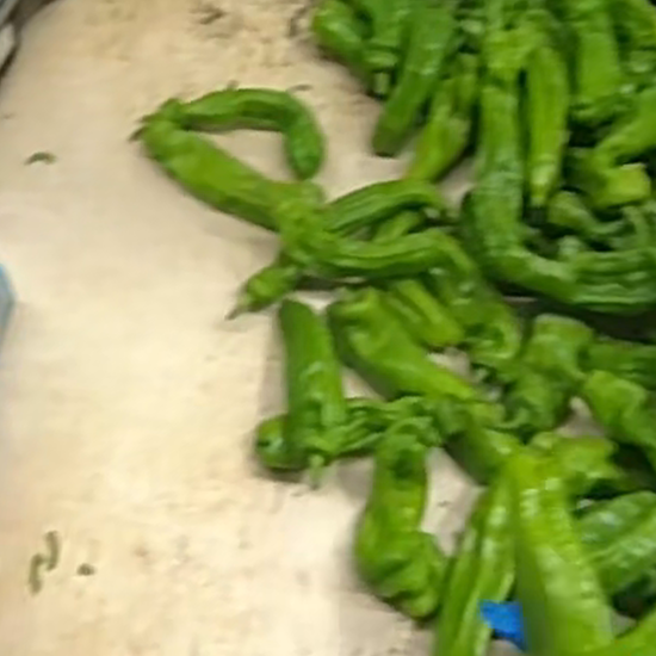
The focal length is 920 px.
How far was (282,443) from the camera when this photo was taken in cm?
62.3

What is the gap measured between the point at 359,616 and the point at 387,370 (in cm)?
16.2

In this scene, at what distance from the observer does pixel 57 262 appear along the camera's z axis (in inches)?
27.97

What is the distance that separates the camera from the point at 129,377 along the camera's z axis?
674 millimetres

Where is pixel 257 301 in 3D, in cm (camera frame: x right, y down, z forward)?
(-5.5, -2.1, 70.1)

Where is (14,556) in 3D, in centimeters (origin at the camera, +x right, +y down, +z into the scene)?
(-20.7, 15.0, 60.3)

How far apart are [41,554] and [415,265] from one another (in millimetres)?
324

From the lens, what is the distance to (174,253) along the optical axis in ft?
2.354

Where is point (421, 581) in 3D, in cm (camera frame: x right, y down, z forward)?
(5.5, 15.4, 59.9)

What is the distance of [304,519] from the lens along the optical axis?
647 mm

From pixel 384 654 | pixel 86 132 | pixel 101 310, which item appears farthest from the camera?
pixel 86 132

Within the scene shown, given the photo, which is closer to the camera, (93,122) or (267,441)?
(267,441)

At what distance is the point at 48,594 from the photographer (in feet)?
1.963

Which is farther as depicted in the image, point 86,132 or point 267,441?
point 86,132

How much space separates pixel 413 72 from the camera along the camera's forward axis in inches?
29.43

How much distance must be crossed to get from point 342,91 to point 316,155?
0.318 feet

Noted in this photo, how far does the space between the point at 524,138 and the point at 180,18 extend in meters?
0.351

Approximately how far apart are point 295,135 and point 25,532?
0.374m

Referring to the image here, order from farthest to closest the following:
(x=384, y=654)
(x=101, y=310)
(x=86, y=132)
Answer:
(x=86, y=132)
(x=101, y=310)
(x=384, y=654)

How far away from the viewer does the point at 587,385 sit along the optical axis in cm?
65.2

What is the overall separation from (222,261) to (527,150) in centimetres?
24.7

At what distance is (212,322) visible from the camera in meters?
0.692

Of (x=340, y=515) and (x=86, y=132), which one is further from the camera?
(x=86, y=132)
